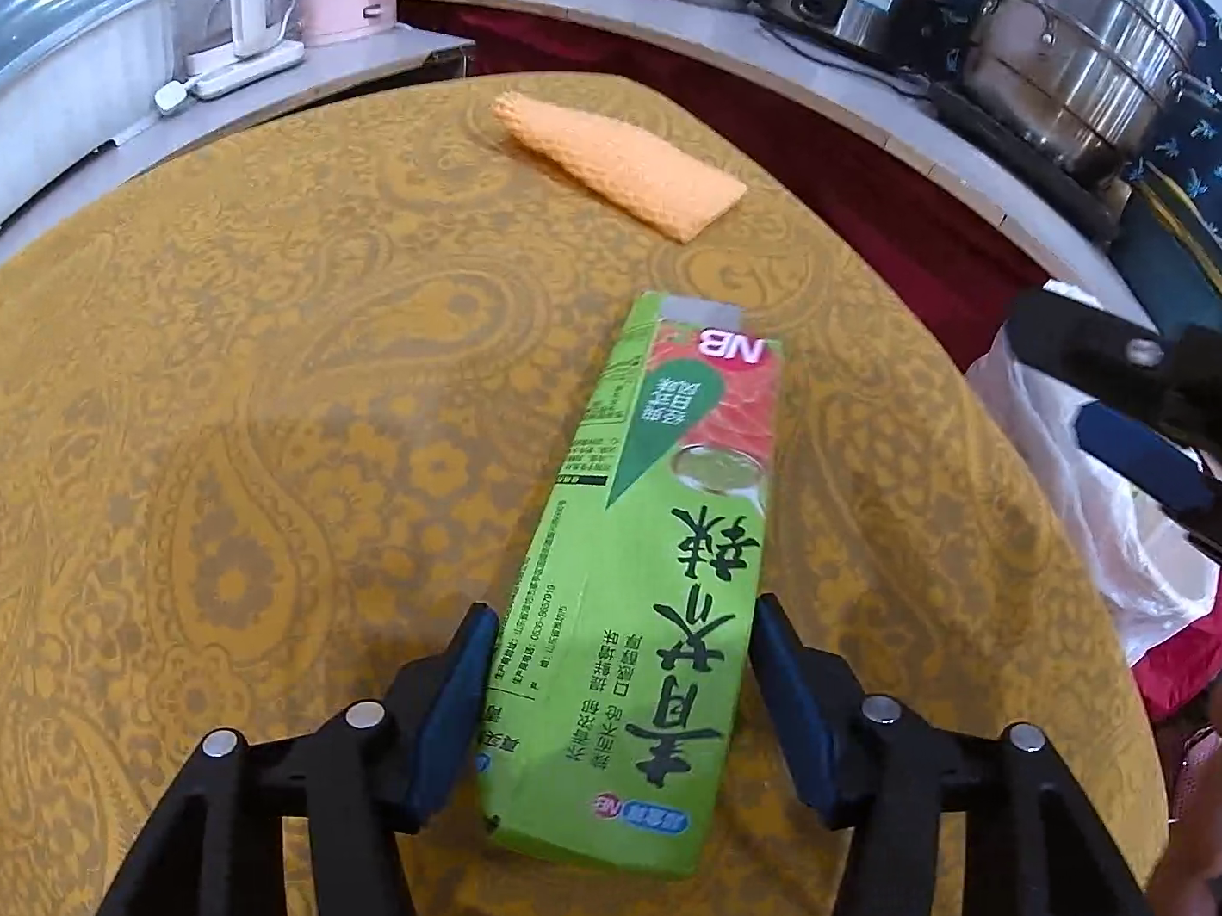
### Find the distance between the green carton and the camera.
about 9.9 centimetres

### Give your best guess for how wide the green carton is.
about 5.1 centimetres

